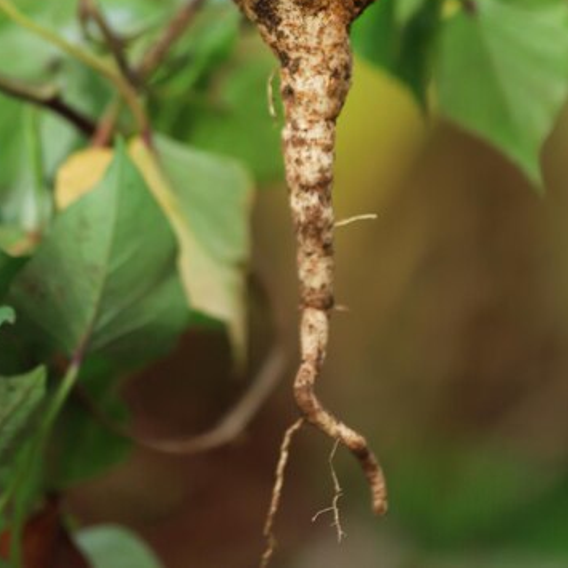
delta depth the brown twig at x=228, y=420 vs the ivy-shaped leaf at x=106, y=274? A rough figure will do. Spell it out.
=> Eleven centimetres
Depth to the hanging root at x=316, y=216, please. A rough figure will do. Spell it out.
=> Forty-five centimetres
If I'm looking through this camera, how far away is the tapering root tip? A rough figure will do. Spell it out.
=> Forty-five centimetres
